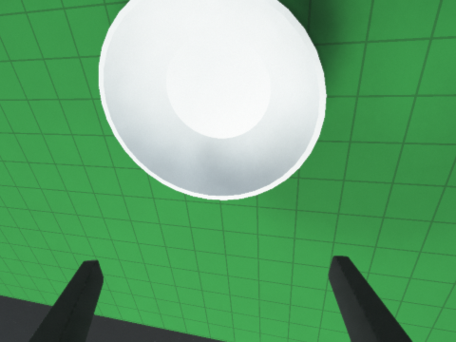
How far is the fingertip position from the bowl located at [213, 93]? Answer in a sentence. The distance separating the bowl located at [213, 93] from the fingertips is 126 millimetres.
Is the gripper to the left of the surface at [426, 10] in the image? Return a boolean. true
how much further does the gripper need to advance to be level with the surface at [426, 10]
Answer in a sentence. In the gripper's forward direction, the gap from the tips to the surface at [426, 10] measures 100 millimetres.
